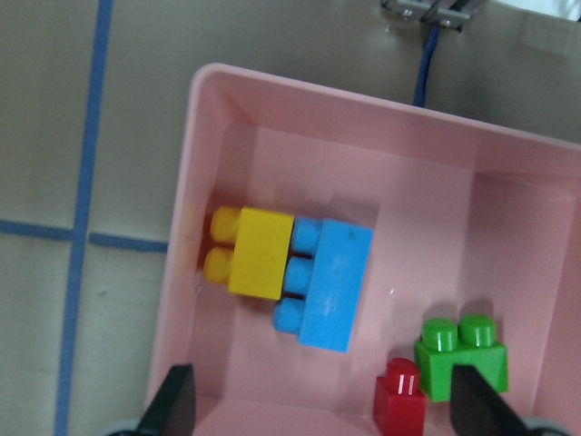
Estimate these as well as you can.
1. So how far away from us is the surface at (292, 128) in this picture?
31.4 cm.
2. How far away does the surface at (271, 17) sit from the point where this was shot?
32.4 cm.
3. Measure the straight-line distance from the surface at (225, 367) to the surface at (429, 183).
22.1 cm.
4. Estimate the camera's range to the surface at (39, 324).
32.2 cm.
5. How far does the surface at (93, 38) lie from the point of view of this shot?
31.2 cm.
